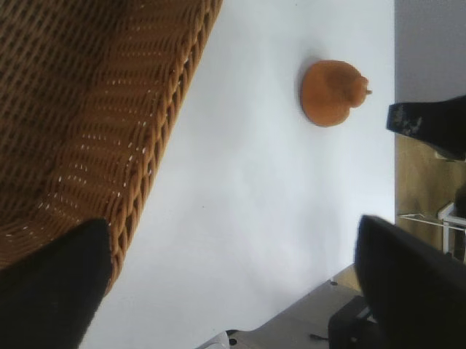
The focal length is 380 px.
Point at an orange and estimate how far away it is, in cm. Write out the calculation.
Location: (332, 93)
Edge pixels: (305, 115), (353, 67)
Size in the image = √((353 - 305)² + (115 - 67)²) = 68 px
Real size ≈ 8.4 cm
Distance from the camera = focal length × real size / size in the image = 380 × 8.4 / 68 = 46.9 cm
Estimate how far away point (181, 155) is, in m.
0.374
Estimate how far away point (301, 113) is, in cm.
50.2
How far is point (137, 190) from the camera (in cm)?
22.4
